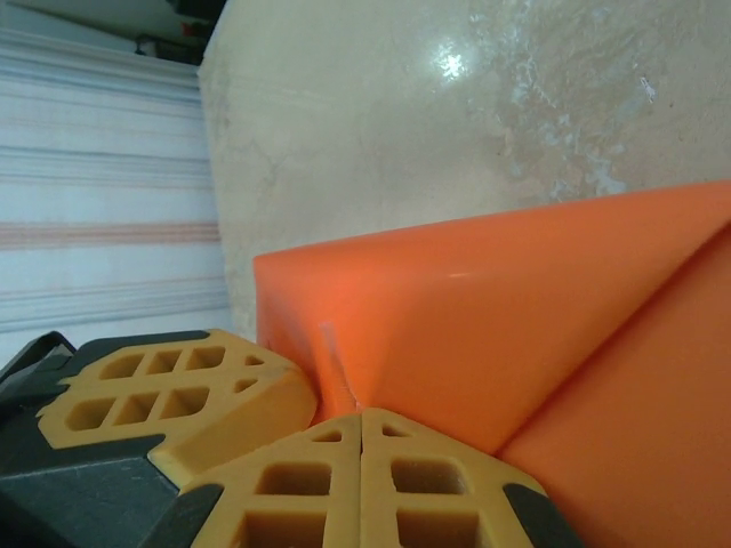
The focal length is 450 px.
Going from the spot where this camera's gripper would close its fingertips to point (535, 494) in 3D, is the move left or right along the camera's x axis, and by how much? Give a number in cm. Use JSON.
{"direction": "right", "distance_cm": 2.3}

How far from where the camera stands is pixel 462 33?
26.6 centimetres

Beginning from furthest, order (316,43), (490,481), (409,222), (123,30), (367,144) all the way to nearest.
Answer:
(123,30) > (316,43) > (367,144) > (409,222) > (490,481)

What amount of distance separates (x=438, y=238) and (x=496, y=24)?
0.213 meters

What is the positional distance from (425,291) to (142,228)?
0.648m

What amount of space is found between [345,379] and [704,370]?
6.7 cm

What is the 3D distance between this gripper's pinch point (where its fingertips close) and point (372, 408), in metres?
0.006

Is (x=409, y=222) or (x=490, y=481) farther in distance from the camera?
(x=409, y=222)

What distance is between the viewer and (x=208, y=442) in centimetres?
10.1

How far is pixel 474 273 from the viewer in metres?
0.077

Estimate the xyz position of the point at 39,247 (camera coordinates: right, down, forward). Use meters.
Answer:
(-0.410, -0.031, 0.565)

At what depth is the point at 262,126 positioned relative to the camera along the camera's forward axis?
0.511 metres

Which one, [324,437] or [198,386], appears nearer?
[324,437]

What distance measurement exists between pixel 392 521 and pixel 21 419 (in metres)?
0.107

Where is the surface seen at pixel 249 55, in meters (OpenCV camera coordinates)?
(-0.134, -0.255, 0.529)

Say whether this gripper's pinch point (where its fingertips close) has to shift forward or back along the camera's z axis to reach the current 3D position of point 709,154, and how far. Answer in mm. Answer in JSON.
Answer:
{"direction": "forward", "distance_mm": 78}

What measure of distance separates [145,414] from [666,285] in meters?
0.117

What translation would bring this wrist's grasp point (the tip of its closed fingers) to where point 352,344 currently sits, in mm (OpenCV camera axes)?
(-3, -18, 5)

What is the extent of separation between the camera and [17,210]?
0.560 metres

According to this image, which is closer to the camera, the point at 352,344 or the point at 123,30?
the point at 352,344

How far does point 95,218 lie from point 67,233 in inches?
1.53

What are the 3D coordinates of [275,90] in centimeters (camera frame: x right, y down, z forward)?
(-9.2, -19.1, 47.4)

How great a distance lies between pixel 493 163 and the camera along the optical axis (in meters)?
0.254

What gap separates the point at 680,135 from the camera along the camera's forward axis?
0.179m

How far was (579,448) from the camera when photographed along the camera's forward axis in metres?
0.066

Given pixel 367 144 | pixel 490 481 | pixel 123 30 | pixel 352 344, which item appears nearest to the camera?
pixel 490 481

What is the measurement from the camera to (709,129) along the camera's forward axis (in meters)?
0.171
